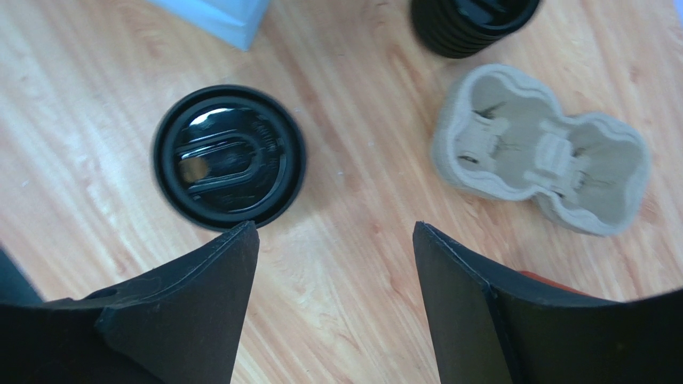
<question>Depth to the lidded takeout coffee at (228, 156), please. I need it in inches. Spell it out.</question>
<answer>Eight inches.</answer>
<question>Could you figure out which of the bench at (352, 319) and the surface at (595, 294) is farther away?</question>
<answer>The surface at (595, 294).</answer>
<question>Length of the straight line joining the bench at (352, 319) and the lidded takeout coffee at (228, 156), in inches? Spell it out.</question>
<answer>Eight inches.</answer>
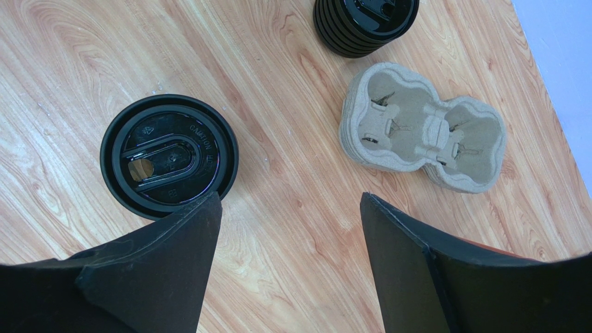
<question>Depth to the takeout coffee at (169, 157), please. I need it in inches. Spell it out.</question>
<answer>Eight inches.</answer>
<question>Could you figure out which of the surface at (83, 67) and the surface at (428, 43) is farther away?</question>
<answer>The surface at (428, 43).</answer>
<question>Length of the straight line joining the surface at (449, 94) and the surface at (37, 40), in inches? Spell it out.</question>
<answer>Eighteen inches.</answer>
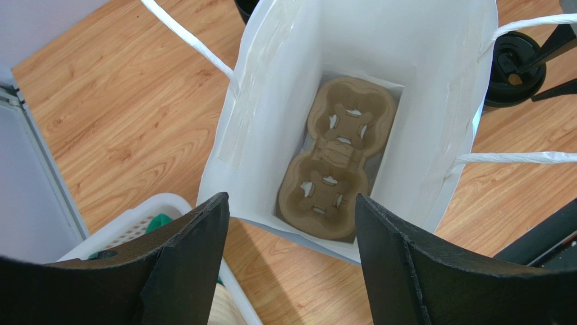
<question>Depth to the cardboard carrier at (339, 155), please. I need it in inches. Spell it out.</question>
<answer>Fifteen inches.</answer>
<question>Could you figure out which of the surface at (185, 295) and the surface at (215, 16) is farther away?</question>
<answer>The surface at (215, 16).</answer>
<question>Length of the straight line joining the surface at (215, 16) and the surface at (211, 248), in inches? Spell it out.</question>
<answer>Nineteen inches.</answer>
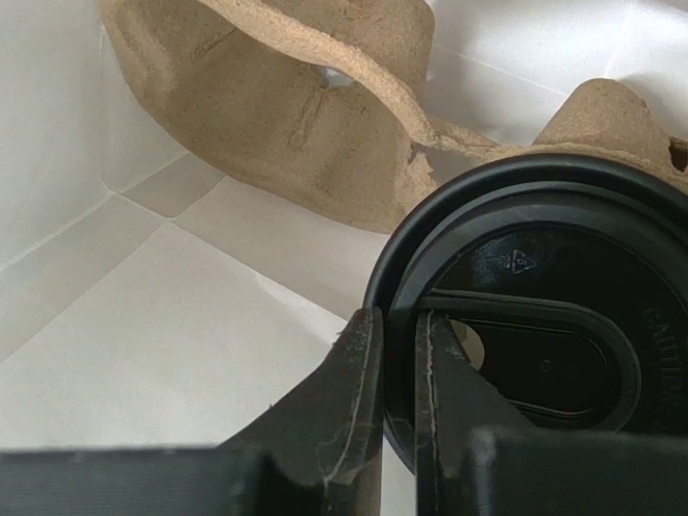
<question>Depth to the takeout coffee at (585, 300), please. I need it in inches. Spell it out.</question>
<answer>Six inches.</answer>
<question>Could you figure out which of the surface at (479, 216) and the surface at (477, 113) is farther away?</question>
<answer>The surface at (477, 113).</answer>
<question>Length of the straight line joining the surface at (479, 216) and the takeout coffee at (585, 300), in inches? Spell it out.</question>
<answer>One inch.</answer>
